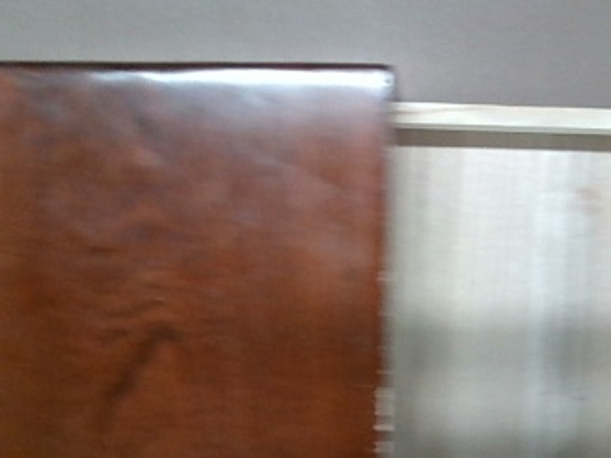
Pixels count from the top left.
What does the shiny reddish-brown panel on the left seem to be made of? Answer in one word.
Wood
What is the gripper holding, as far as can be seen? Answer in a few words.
Nothing; no gripper is visible
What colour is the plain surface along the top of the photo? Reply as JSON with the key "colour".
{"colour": "grey"}
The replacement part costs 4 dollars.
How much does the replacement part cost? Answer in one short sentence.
The replacement part costs 4 dollars.
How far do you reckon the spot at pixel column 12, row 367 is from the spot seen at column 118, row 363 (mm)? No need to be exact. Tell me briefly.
roughly 50 mm
